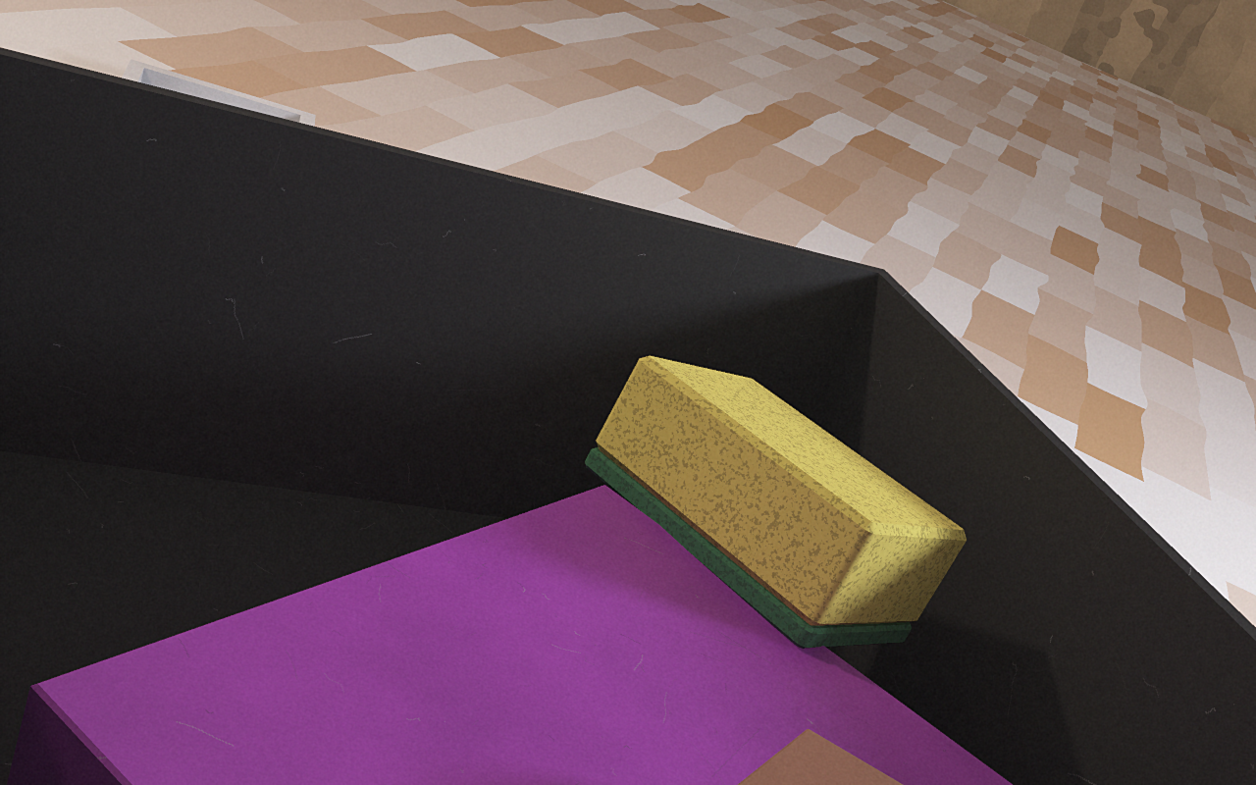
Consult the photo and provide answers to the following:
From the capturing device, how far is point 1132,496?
727mm

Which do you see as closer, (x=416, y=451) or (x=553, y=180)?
(x=416, y=451)

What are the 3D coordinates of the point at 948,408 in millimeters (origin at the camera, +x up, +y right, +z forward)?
(-5, 98, 424)

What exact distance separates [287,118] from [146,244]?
0.36m

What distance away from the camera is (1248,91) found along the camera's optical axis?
284.8 cm

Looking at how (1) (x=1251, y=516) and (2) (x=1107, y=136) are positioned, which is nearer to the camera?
(1) (x=1251, y=516)

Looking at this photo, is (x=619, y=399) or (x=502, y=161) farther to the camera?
(x=502, y=161)

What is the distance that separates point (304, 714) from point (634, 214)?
217mm

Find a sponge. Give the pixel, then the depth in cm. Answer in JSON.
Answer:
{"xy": [774, 505], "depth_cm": 34.2}

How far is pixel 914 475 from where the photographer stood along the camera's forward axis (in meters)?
0.43

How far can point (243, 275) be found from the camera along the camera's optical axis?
39.8 centimetres

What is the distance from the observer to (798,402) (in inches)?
19.15

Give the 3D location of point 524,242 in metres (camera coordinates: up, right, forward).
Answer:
(0.045, -0.031, 0.420)

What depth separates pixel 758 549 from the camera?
1.126 ft

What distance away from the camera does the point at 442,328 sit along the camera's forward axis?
42.7cm

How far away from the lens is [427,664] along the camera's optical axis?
27.8 centimetres

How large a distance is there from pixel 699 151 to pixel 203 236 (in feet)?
2.23

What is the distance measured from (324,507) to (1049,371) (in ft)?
1.85
